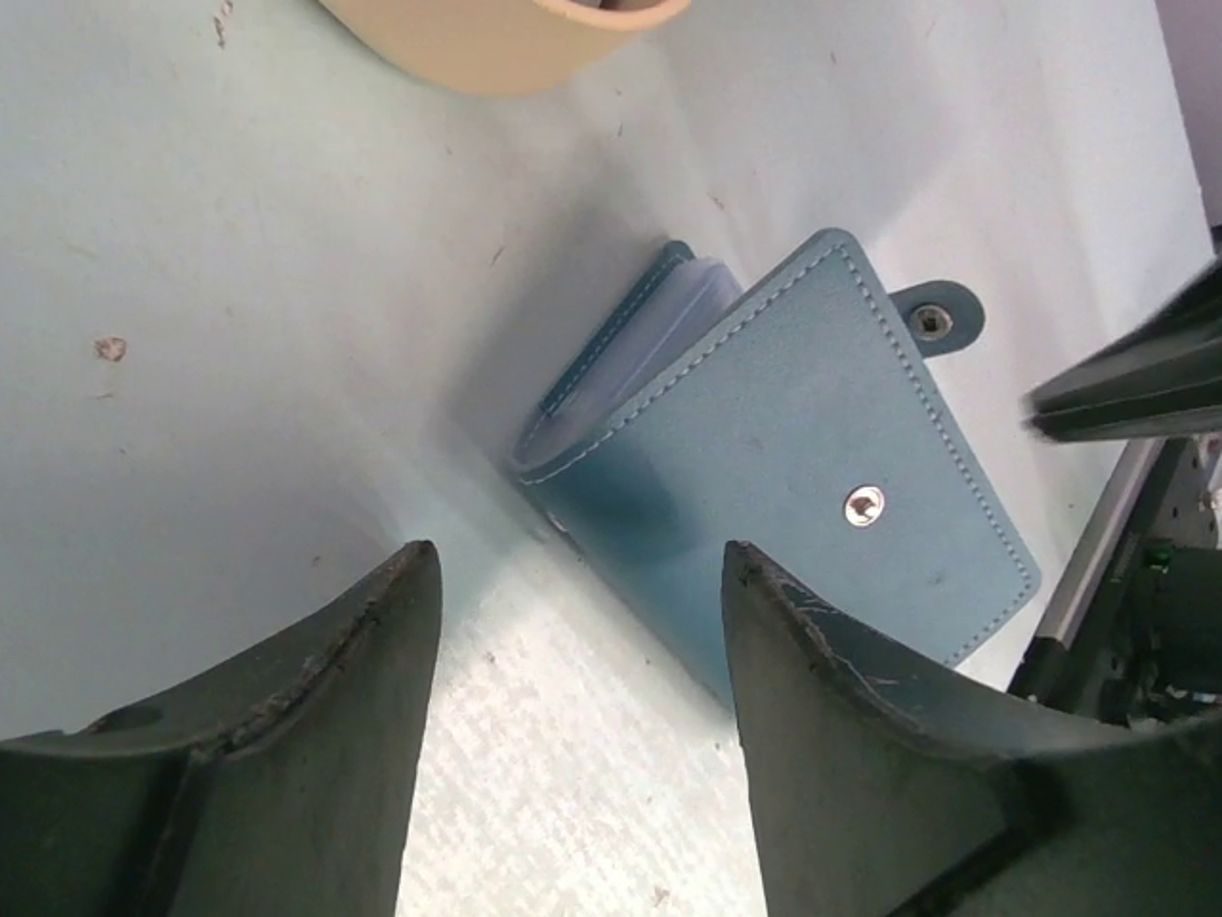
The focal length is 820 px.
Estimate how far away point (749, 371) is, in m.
0.150
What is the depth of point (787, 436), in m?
0.157
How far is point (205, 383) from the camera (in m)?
0.132
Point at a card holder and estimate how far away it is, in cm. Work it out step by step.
Pixel: (743, 421)
Edges: (531, 498), (959, 430)
Size in the image = sqrt((959 - 531)^2 + (498 - 430)^2) = 433 px
Actual size ≈ 8.8 cm
Distance from the camera = focal length * actual size / size in the image = 820 * 8.8 / 433 = 16.7 cm
